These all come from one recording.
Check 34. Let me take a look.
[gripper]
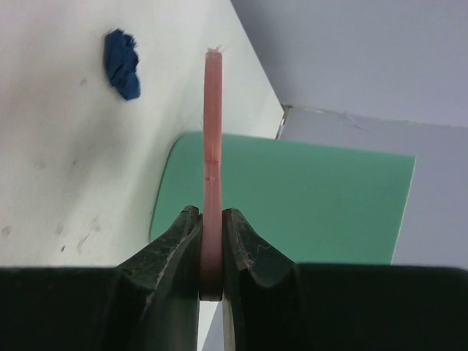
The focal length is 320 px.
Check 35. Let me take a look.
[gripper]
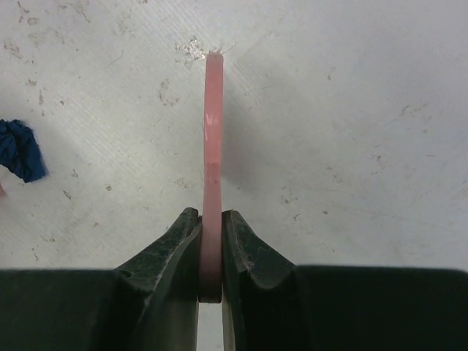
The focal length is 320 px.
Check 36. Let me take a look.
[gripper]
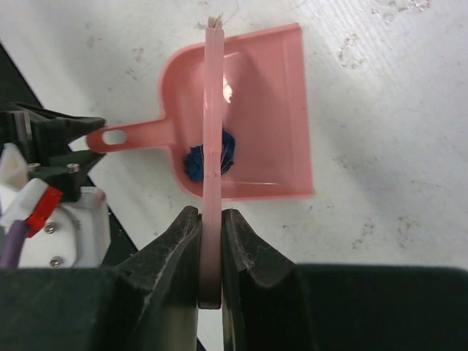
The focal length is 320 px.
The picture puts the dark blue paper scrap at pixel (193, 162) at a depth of 12.2 in.
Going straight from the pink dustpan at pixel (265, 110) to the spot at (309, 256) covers 5.7 in.
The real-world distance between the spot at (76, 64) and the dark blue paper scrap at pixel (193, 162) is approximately 6.9 in.
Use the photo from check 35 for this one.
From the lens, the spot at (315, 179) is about 12.6 in away.
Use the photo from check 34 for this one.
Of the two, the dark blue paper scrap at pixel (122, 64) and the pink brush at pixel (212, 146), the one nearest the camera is the pink brush.
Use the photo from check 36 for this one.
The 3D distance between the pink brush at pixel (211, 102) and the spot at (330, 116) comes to 5.5 in.
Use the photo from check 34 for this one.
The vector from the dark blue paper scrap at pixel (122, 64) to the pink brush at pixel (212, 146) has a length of 6.8 in.
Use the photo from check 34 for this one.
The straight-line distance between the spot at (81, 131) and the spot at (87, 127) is 0.3 in.
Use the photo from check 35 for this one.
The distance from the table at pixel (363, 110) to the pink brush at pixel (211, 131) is 7.8 in.
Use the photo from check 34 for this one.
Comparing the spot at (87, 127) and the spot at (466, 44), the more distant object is the spot at (466, 44).
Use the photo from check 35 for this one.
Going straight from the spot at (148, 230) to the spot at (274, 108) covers 6.9 in.
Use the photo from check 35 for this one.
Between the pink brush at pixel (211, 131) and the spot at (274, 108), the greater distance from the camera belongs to the spot at (274, 108).
